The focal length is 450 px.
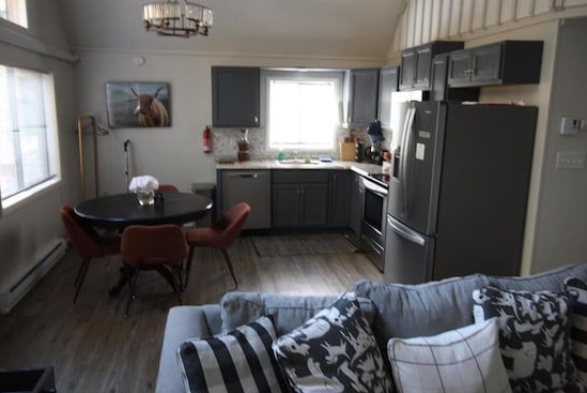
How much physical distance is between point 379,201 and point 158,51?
336cm

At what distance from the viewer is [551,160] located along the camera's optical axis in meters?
3.45

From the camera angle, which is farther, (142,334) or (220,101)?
(220,101)

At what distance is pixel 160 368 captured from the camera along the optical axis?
1646mm

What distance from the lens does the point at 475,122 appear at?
336cm

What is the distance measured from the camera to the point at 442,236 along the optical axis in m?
3.54

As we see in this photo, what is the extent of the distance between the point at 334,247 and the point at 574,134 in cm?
280

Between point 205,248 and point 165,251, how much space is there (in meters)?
1.78

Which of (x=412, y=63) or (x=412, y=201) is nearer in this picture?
(x=412, y=201)

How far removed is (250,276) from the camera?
446 cm

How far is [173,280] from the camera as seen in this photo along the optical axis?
12.3 ft

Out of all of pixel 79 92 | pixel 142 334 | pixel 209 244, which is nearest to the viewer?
pixel 142 334

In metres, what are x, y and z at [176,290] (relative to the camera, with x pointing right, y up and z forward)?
(-0.97, -0.78, 3.71)

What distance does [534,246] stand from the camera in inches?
141

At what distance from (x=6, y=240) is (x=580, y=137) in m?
4.53

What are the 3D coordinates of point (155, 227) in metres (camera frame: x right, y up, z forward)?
(-1.05, -0.23, 3.39)

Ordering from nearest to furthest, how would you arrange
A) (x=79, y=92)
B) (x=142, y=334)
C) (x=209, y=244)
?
(x=142, y=334), (x=209, y=244), (x=79, y=92)

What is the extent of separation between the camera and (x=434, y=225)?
11.6ft

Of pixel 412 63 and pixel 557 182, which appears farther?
pixel 412 63

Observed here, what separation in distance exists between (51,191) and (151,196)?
1.44 m

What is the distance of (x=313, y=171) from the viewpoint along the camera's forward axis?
19.1ft

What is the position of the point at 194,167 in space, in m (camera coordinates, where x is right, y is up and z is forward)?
(-1.35, 0.39, 6.07)

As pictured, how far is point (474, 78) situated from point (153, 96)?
387cm
